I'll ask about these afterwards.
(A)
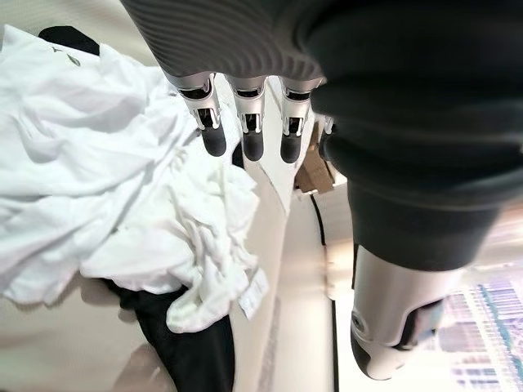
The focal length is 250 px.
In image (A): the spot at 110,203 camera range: 25.5 centimetres.
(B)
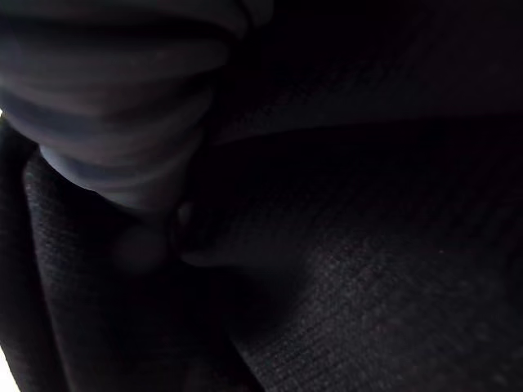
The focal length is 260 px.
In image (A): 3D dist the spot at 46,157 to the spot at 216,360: 33.5 centimetres.
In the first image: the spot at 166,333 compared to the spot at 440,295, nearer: The spot at 440,295.
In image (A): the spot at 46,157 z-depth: 23.0 centimetres.
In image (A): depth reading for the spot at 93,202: 24.4 centimetres.
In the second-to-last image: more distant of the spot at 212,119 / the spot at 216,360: The spot at 216,360.
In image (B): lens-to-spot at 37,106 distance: 5.1 centimetres.
